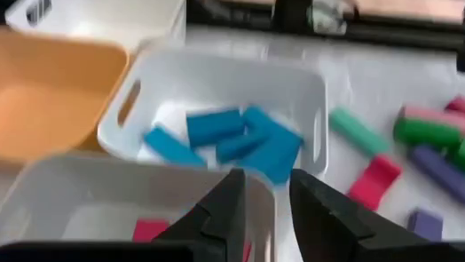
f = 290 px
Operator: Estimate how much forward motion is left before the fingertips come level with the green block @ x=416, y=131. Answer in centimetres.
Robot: 21.6 centimetres.
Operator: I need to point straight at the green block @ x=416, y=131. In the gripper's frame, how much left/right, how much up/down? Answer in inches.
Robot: Right 7.8 inches / down 2.3 inches.
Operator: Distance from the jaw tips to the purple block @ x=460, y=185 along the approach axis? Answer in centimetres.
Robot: 16.9 centimetres.
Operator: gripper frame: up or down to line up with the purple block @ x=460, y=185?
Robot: Down.
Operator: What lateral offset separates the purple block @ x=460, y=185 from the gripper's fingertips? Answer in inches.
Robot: Right 8.9 inches.
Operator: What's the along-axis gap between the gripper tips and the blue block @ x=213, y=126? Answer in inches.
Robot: 7.6 inches.
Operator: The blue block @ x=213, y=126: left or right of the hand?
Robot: Left.
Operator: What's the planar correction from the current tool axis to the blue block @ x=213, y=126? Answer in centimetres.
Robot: Left 3.5 centimetres / down 4.4 centimetres.
